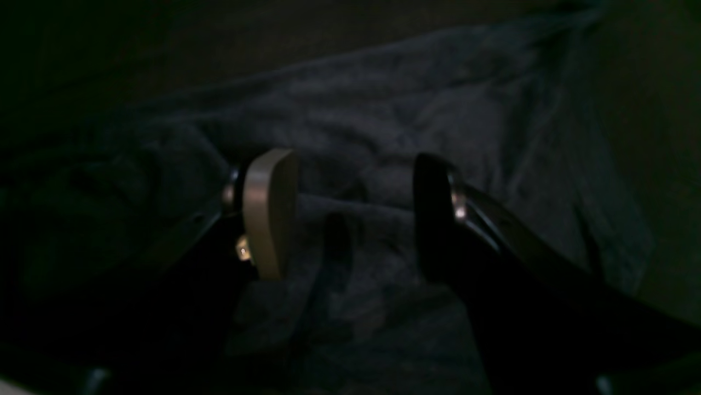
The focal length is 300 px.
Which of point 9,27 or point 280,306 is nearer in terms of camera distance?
point 280,306

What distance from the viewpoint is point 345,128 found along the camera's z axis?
0.207 meters

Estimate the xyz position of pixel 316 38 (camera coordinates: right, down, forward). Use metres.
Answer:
(-0.025, -0.114, 0.215)

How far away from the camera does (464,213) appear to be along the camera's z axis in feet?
0.265

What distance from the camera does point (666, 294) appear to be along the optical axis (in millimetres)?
169

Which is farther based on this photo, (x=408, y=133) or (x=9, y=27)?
(x=9, y=27)

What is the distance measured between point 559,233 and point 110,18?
1.264ft

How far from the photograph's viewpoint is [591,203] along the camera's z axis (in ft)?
0.585

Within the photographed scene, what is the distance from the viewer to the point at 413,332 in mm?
187

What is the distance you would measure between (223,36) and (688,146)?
1.035 ft

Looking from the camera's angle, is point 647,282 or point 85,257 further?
point 85,257

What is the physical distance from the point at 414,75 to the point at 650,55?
0.139 metres

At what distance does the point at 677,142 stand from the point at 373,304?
204mm

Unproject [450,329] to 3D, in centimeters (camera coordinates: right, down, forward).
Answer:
(6.1, 8.0, 18.3)

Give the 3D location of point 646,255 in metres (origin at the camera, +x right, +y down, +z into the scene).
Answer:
(0.171, 0.033, 0.172)

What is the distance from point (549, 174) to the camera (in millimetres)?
183

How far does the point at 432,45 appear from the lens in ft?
0.649

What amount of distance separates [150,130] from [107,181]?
0.056 metres

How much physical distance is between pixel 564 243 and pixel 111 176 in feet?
1.086

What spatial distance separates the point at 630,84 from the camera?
7.00 inches

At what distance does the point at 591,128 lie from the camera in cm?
18.0
